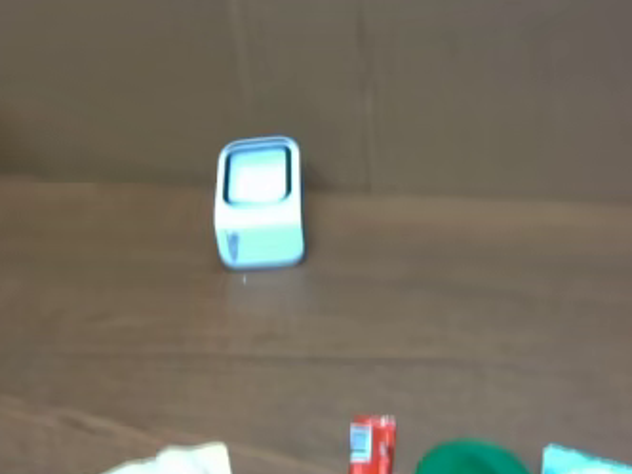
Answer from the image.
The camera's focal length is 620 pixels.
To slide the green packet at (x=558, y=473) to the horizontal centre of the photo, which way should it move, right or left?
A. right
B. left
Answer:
B. left
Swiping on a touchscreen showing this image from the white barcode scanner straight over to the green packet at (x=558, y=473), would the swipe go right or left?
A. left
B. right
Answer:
B. right
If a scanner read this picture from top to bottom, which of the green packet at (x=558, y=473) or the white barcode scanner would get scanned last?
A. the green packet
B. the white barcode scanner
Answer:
A. the green packet
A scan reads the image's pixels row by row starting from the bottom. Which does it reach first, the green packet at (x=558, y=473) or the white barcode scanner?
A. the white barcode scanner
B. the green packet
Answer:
B. the green packet
